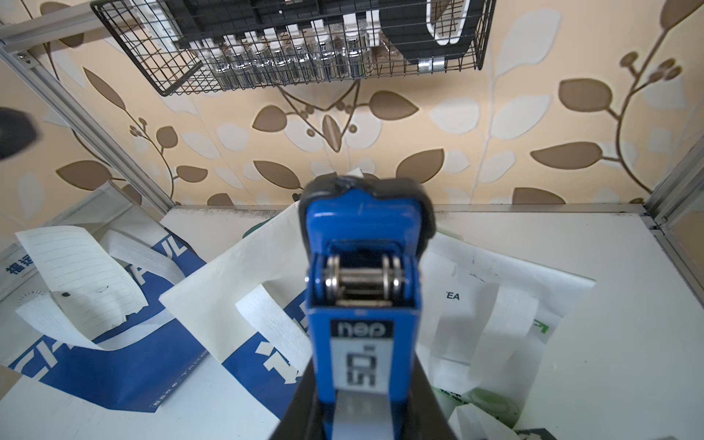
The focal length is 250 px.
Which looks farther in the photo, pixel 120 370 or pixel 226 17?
pixel 120 370

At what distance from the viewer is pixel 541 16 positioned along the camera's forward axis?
319 millimetres

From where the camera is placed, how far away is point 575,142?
41.6 cm

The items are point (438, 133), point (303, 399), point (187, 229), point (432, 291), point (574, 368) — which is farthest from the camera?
point (187, 229)

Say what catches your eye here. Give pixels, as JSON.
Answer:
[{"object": "blue hard-plastic stapler", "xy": [364, 304]}]

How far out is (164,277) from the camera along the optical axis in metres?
0.347

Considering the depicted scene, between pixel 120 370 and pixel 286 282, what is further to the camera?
pixel 120 370

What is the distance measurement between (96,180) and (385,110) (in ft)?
2.477

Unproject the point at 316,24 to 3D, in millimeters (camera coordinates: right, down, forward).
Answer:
(-39, -168, 231)

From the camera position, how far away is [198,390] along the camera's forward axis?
15.63 inches

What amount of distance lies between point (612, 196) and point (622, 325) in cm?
24.8

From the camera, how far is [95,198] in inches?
11.56

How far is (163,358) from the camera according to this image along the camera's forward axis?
1.235 ft

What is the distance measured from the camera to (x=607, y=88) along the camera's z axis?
357 millimetres

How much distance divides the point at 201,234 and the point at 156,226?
0.355 m

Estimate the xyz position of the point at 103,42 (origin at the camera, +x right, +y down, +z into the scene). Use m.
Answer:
(-0.476, -0.301, 0.459)

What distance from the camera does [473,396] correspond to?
0.247m

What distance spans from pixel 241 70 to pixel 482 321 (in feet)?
1.080
